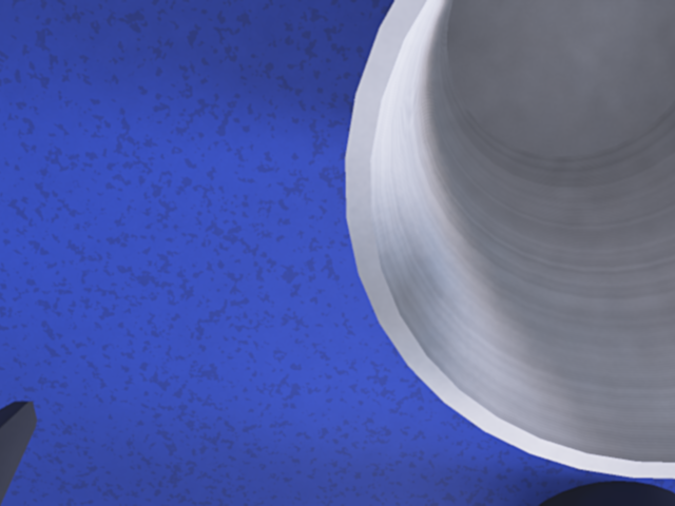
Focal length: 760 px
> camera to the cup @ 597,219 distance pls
Around 6 inches
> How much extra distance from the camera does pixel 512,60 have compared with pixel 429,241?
Around 2 inches
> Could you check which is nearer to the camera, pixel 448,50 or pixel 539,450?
Pixel 539,450
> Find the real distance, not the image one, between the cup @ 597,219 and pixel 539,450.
Around 3 inches
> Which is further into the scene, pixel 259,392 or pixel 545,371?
Pixel 259,392
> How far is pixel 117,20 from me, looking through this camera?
Around 7 inches
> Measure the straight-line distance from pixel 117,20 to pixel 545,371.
Around 5 inches
